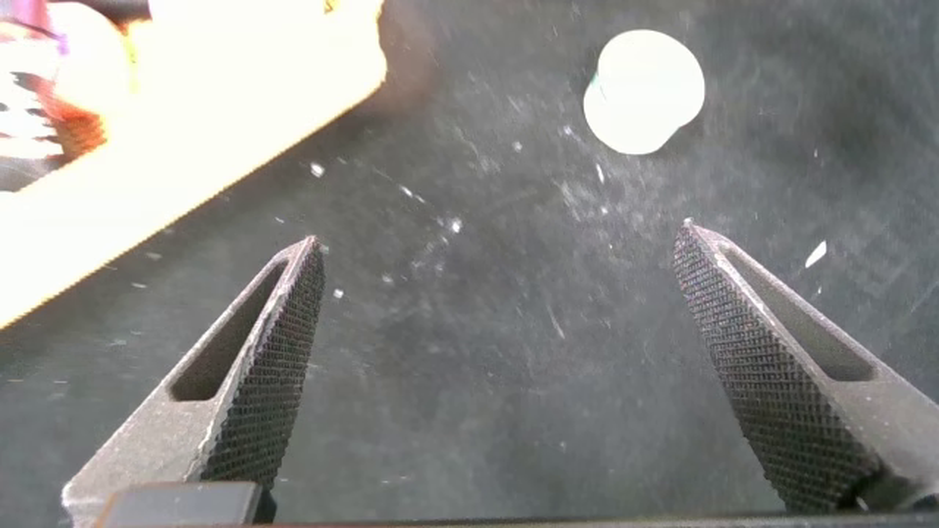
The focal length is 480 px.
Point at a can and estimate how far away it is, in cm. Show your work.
Position in the image: (643, 93)
Edge pixels: (623, 152), (668, 36)
Apparent size = √((668 − 623)² + (152 − 36)²) = 124 px
Actual size ≈ 7.4 cm
Depth = focal length × actual size ÷ apparent size = 480 × 7.4 ÷ 124 = 28.6 cm
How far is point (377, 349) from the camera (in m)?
0.261
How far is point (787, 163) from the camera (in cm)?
32.1
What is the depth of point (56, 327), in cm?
24.8
